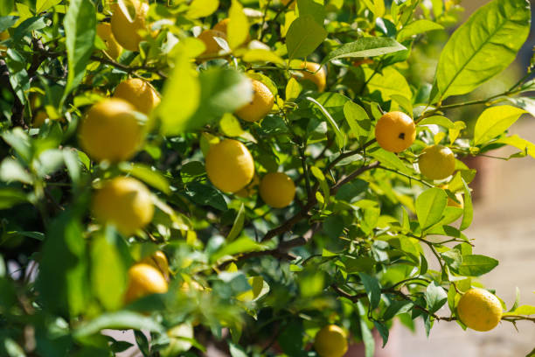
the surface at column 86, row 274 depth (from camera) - 66.9 cm.
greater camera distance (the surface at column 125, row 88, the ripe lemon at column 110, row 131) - The surface at column 125, row 88.
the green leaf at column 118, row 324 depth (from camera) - 62.3 cm.
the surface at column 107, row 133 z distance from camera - 67.2 cm.
